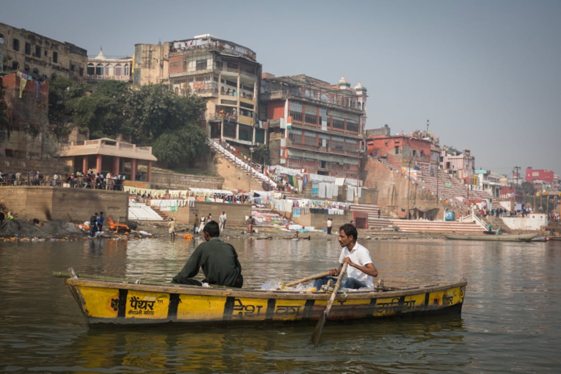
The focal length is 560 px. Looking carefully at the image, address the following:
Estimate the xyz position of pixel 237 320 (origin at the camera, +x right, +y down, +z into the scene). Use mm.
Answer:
(-626, 1947, 8242)

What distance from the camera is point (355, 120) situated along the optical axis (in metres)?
71.7

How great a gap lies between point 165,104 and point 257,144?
13.2m

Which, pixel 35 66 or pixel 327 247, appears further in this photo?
pixel 35 66

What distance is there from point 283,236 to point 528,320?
28.1 m

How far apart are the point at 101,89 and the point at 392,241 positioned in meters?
30.4

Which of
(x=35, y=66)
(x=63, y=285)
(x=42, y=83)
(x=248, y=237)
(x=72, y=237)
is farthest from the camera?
(x=35, y=66)

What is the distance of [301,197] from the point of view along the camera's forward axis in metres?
52.5

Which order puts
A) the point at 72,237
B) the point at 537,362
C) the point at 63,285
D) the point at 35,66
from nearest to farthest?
the point at 537,362
the point at 63,285
the point at 72,237
the point at 35,66

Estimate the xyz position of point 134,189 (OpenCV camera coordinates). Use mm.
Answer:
(-10355, 150, 40031)

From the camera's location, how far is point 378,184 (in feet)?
229

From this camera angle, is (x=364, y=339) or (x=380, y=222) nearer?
(x=364, y=339)

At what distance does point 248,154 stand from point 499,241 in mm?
26624

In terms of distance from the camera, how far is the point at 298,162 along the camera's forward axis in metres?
63.5

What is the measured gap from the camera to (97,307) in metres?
7.59

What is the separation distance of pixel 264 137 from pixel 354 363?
56.8 meters

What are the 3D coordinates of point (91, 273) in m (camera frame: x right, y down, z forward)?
(-4.65, 2.14, 13.88)

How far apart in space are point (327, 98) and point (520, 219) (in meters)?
26.2

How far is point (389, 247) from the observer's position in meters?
33.2

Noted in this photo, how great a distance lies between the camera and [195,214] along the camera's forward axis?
3666 centimetres

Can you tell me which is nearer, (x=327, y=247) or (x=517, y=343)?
(x=517, y=343)

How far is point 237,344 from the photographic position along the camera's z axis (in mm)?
7582

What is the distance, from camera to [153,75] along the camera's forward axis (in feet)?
201
